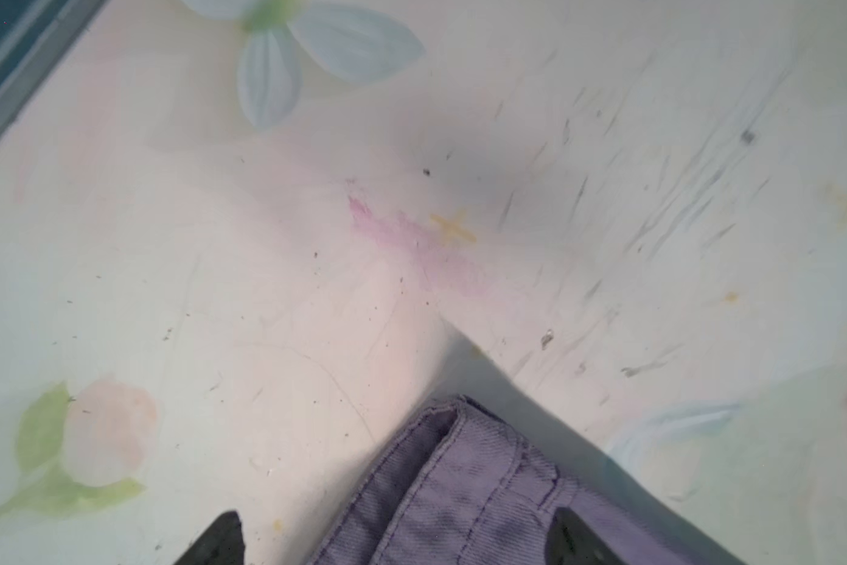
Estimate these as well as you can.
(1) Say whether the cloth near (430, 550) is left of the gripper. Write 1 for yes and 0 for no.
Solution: 0
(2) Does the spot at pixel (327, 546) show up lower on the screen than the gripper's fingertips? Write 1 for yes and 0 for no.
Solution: 1.
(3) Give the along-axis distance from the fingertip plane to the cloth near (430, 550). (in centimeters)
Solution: 4.4 cm more.
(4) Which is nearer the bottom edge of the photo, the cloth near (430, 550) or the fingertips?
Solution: The cloth near (430, 550) is closer to the bottom edge than the fingertips.
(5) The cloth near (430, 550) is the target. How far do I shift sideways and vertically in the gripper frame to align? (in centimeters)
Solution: It's 1.3 cm right and 9.2 cm down.
